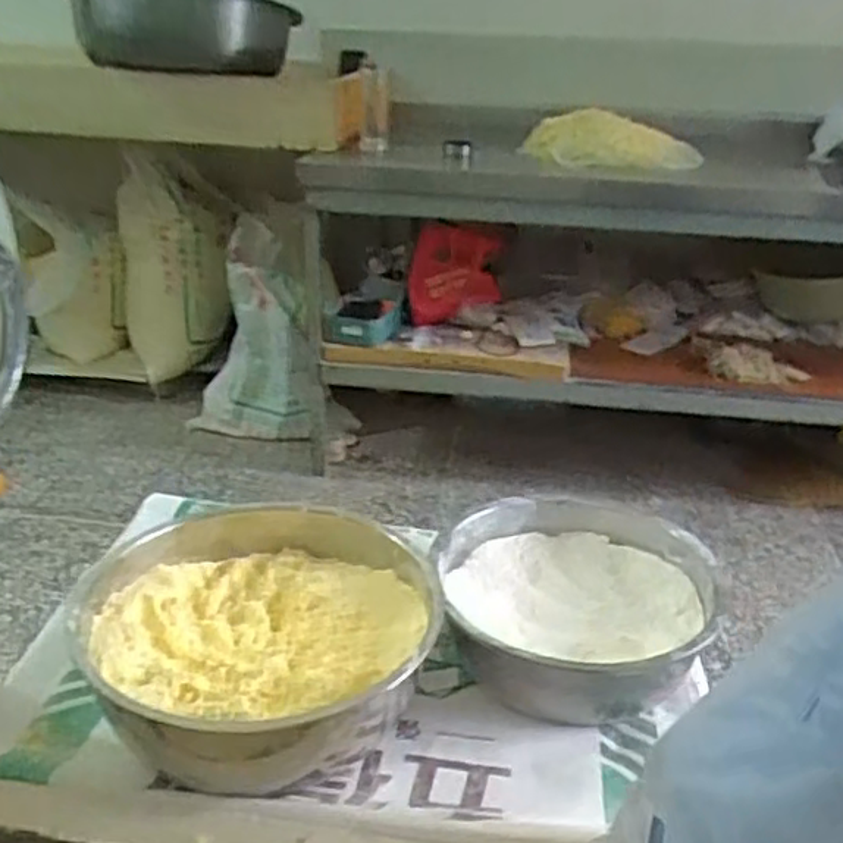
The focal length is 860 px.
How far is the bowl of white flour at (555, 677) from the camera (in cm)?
68.0
